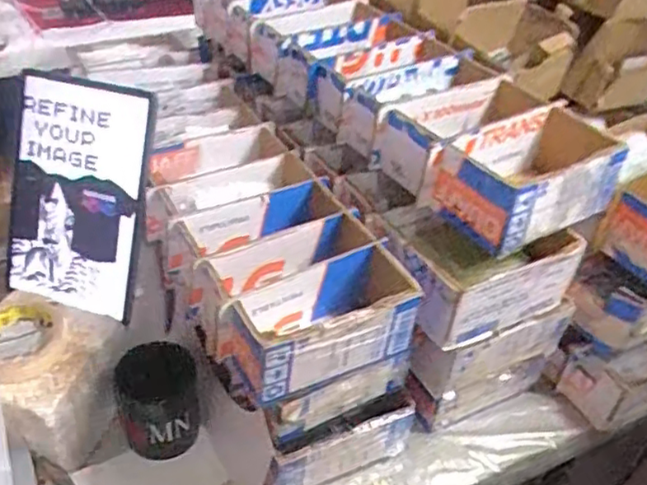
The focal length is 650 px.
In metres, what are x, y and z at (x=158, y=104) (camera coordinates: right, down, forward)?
(-0.183, -0.153, 0.709)

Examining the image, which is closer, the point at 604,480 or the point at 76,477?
the point at 76,477

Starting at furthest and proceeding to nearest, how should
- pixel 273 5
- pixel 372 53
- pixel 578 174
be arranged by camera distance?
pixel 273 5 → pixel 372 53 → pixel 578 174

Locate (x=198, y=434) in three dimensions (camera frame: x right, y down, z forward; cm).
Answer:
(-13.3, 20.3, 67.3)

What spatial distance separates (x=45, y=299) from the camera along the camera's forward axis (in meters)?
0.691

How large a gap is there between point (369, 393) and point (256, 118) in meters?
0.377

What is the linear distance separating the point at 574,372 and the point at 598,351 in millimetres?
37

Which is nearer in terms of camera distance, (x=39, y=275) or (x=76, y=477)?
(x=76, y=477)

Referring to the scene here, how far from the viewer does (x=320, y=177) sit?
26.75 inches

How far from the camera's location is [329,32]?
800 millimetres

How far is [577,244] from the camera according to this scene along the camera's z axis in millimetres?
628

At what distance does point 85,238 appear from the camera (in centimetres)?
67.8

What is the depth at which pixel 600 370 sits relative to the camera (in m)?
0.728

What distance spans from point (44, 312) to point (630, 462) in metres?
0.718

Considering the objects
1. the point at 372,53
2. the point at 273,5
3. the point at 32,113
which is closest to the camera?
the point at 32,113

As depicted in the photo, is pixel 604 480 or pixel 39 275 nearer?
pixel 39 275

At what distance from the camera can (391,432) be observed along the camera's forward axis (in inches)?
26.01

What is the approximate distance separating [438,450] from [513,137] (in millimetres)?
339

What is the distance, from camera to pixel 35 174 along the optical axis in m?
0.711

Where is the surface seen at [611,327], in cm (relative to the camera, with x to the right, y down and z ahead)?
(29.6, 8.8, 68.9)

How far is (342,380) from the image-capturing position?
58.5cm

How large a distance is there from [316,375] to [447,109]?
1.061 feet

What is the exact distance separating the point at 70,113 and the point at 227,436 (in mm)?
407
